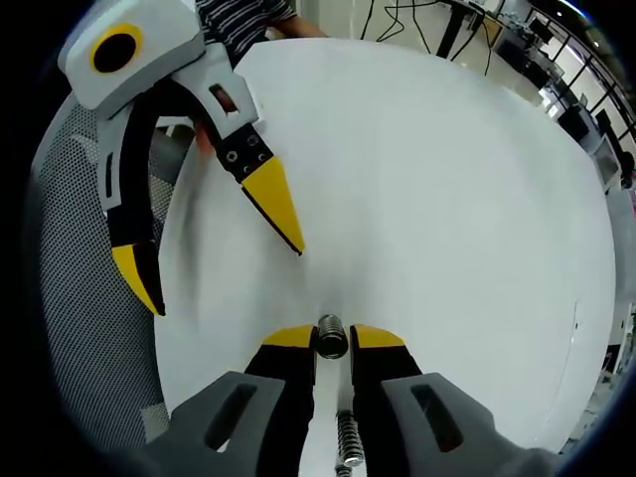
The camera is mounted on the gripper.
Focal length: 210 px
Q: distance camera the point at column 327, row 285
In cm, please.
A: roughly 15 cm
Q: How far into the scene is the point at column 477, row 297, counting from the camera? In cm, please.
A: roughly 14 cm
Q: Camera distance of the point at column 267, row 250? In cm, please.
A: roughly 16 cm
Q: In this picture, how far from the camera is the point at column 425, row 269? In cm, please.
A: roughly 15 cm
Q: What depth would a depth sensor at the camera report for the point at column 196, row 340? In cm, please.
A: roughly 14 cm
